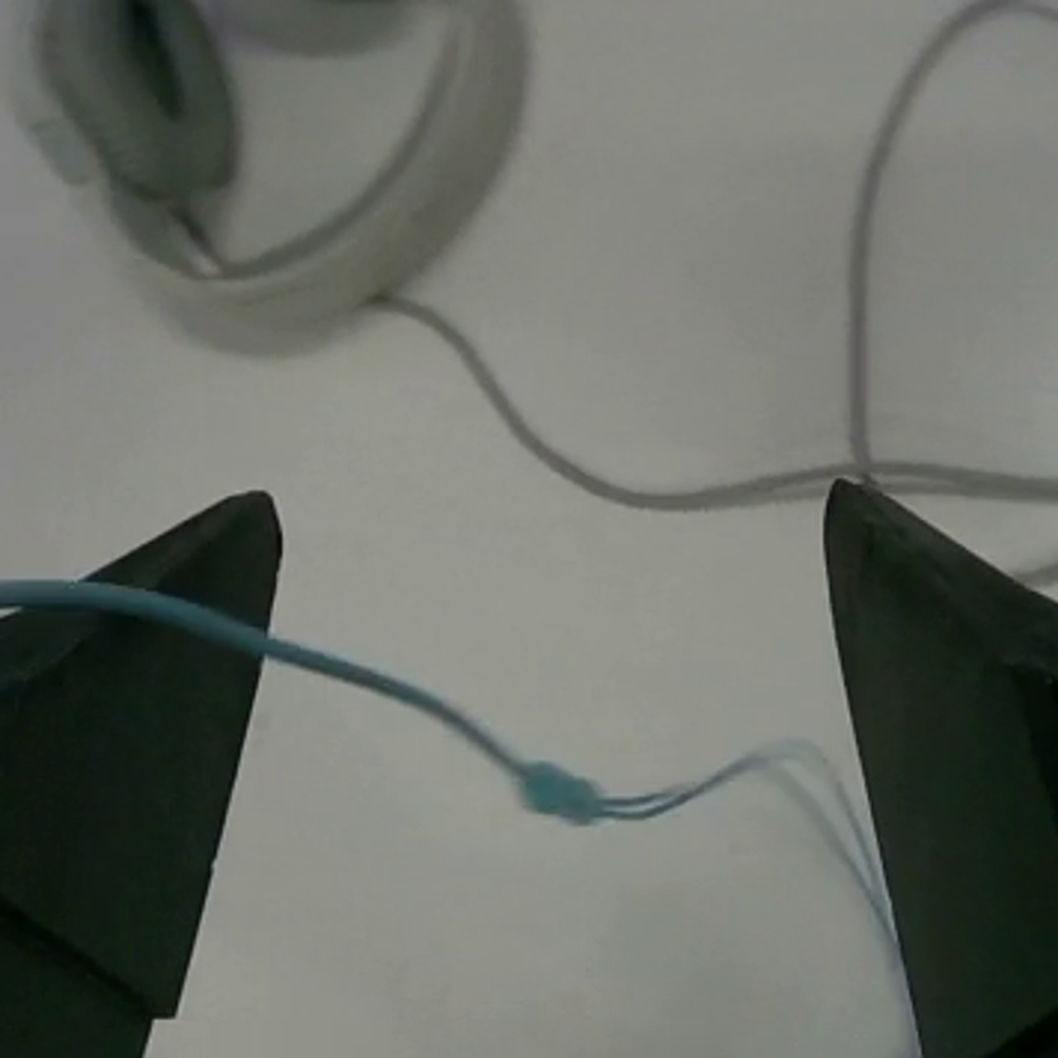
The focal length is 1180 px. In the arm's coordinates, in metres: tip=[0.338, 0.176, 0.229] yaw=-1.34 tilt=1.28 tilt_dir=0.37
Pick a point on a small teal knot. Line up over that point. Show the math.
Small teal knot: at (557, 792)
Spot straight below the gripper: (895, 680)
Offset right in the image ≈ -0.105 m
Offset up in the image ≈ -0.028 m
Image right, in the arm's axes = (cos(yaw), sin(yaw)) = (cos(-1.34), sin(-1.34)) = (0.229, -0.973)
Image up, in the arm's axes = (-sin(yaw), cos(yaw)) = (0.973, 0.229)
Move = offset right × image right + offset up × image up = -0.105 × (0.229, -0.973) + (-0.028) × (0.973, 0.229) = (-0.051, 0.096) m
Target = tip + move = (0.338, 0.176) + (-0.051, 0.096) = (0.287, 0.272) m
Distance to move = √((-0.051)² + 0.096²) = 0.109 m
Lined up before the move (within 0.02 m)? 0.109 ≥ 0.02, so no
